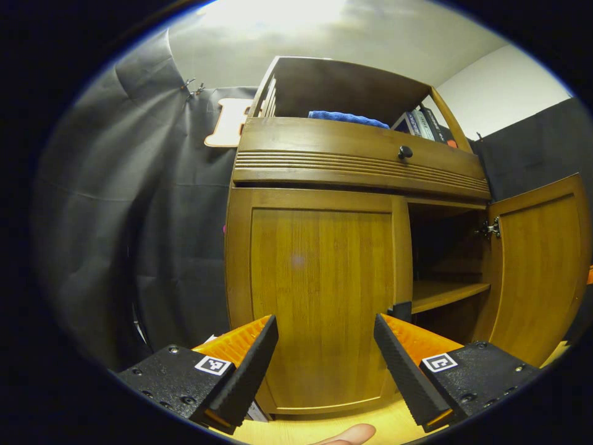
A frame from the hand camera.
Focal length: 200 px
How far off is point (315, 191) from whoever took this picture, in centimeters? approximately 26.1 cm
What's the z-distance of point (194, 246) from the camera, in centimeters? approximately 58.0 cm
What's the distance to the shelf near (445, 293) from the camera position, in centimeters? approximately 29.9 cm
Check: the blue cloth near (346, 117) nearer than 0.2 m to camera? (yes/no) no
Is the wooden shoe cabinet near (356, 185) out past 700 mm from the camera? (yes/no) no
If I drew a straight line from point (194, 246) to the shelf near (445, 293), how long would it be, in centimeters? approximately 70.2 cm
